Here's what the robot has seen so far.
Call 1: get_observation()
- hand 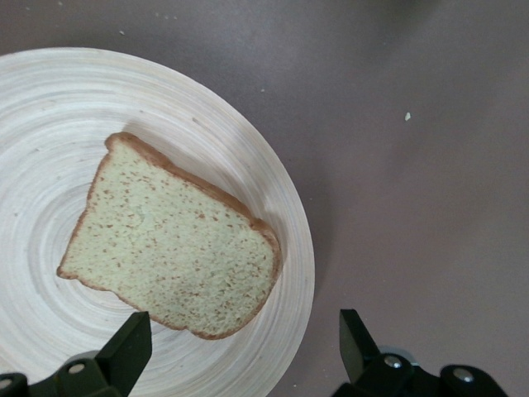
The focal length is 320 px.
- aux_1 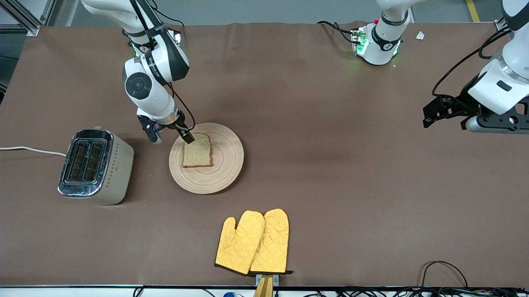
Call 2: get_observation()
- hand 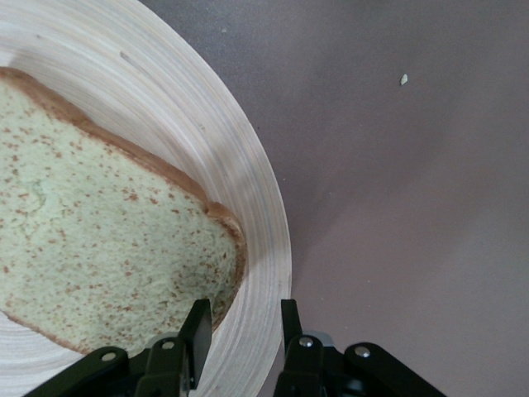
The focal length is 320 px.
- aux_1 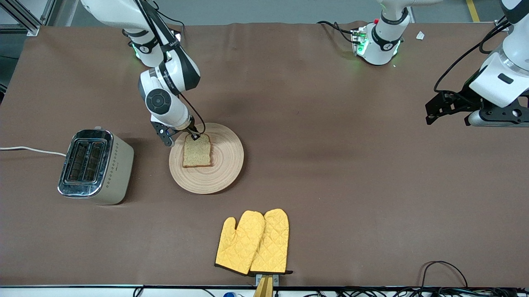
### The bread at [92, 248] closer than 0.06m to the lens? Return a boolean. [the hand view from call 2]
false

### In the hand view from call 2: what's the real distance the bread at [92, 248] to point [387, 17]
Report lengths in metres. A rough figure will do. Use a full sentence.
The distance of the bread at [92, 248] from point [387, 17] is about 0.20m.

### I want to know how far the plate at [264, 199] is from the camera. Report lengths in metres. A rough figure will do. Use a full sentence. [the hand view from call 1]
The distance between the camera and the plate at [264, 199] comes out to 0.21m.

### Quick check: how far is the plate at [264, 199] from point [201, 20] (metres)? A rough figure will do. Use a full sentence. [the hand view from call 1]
The Euclidean distance from the plate at [264, 199] to point [201, 20] measures 0.13m.

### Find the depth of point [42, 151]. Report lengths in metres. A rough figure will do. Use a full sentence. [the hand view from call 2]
By my estimate, point [42, 151] is 0.14m from the camera.

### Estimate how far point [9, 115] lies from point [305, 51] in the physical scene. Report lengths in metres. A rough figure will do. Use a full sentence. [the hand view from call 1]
Between point [305, 51] and point [9, 115], the distance is 0.20m.

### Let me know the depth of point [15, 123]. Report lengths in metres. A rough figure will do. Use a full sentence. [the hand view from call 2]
The photo places point [15, 123] at a depth of 0.13m.

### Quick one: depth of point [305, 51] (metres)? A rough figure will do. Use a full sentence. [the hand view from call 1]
Point [305, 51] sits 0.23m from the camera.

